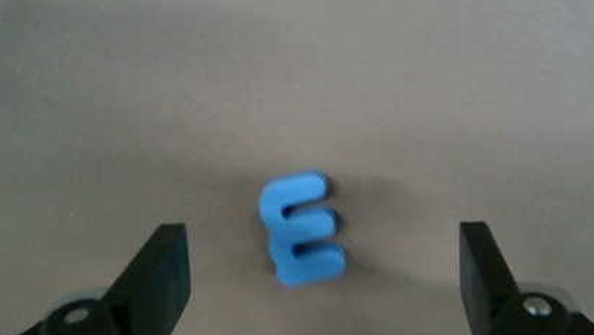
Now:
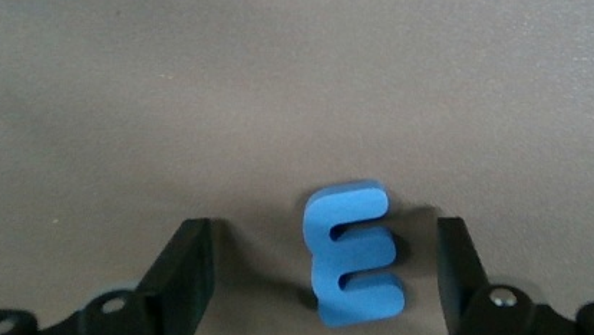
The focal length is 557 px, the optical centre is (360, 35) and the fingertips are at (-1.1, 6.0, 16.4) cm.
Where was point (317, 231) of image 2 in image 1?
[270, 211]
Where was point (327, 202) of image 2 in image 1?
[278, 188]
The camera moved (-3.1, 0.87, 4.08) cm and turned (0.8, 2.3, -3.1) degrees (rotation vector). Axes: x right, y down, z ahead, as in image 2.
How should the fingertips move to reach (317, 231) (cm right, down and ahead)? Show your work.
In image 1: (270, 211)
Lens distortion: small
Corrected for the turn = (270, 211) rotated by (-0.8, -2.3, 3.1) degrees = (237, 215)
Shift in x = 237 - 317 = -80 px
Pixels from centre = 237 - 360 = -123 px
Depth = (focal length · move right - pixels from centre · move ahead) / shift = (557 · (-3.1) - (-123) · 4.08) / (-80) = (-1726.7 - (-501.84)) / (-80) = -1224.86 / (-80) = 15.3 cm
Right of the camera = (x - centre x) · depth / focal length = (317 - 360) · 15.3 / 557 = -1.2 cm
Down from the camera = (y - centre y) · depth / focal length = (231 - 35) · 15.3 / 557 = 5.4 cm
From the fingertips = (right, down, depth) - fingertips = (-1.2, 5.4, 15.3) - (-1.1, 6.0, 16.4) = (-0.1, -0.6, -1.1) cm
Would the fingertips close on that exact spot? yes
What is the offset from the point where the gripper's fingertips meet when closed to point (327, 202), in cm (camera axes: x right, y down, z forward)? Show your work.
In image 1: (278, 188)
Lens distortion: small
Corrected for the turn = (278, 188) rotated by (-0.8, -2.3, 3.1) degrees = (246, 192)
Shift in x = 246 - 327 = -81 px
Pixels from centre = 246 - 360 = -114 px
Depth = (focal length · move right - pixels from centre · move ahead) / shift = (557 · (-3.1) - (-114) · 4.08) / (-81) = (-1726.7 - (-465.12)) / (-81) = -1261.58 / (-81) = 15.6 cm
Right of the camera = (x - centre x) · depth / focal length = (327 - 360) · 15.6 / 557 = -0.9 cm
Down from the camera = (y - centre y) · depth / focal length = (202 - 35) · 15.6 / 557 = 4.7 cm
From the fingertips = (right, down, depth) - fingertips = (-0.9, 4.7, 15.6) - (-1.1, 6.0, 16.4) = (0.2, -1.3, -0.8) cm
Would the fingertips close on that exact spot? maybe
